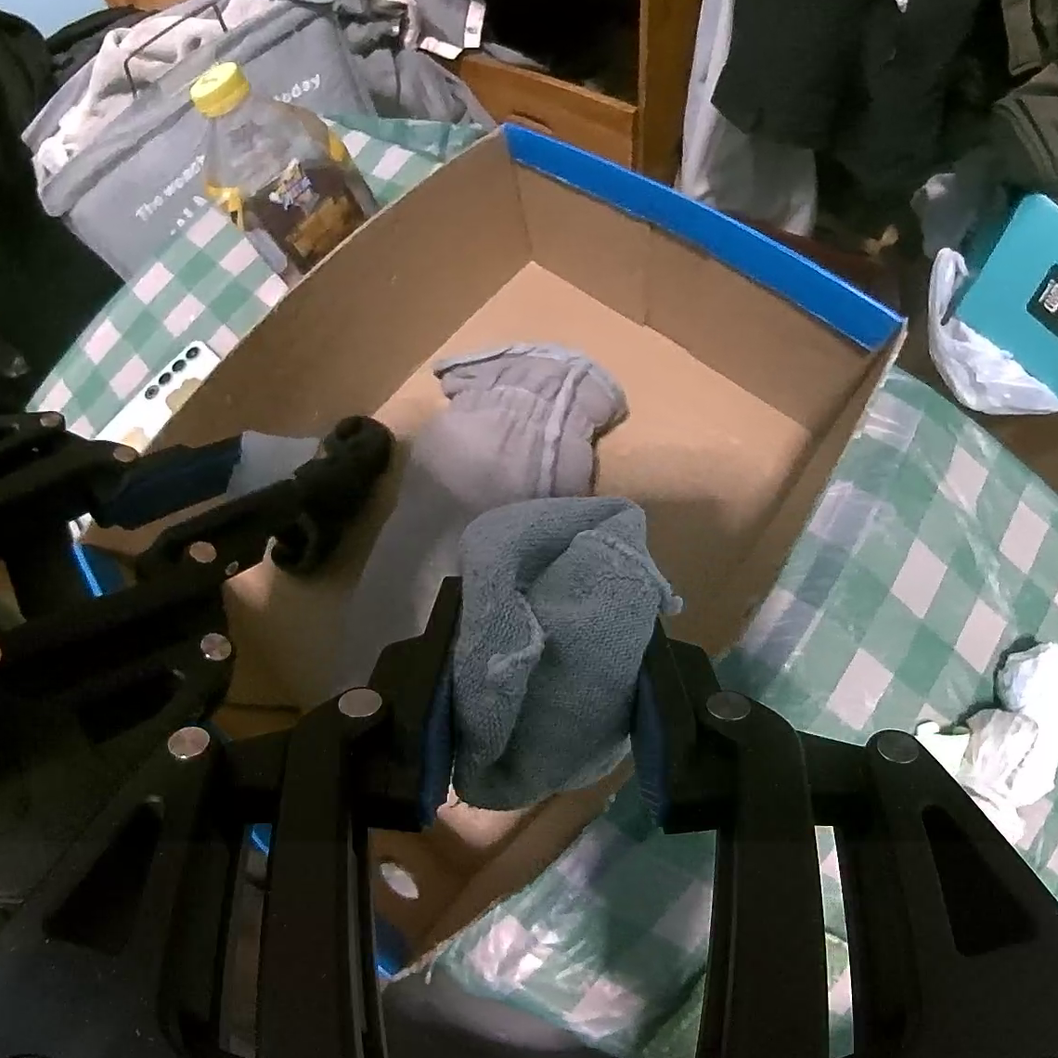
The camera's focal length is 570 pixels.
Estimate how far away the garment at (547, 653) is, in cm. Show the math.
Real span ≈ 3.2 cm
Edge pixels: (453, 653), (643, 653)
Span in the image = 643 − 453 = 190 px
Depth = focal length × real span / span in the image = 570 × 3.2 / 190 = 9.6 cm
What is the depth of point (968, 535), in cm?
26.0
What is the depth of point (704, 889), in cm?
20.5
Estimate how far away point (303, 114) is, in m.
0.255
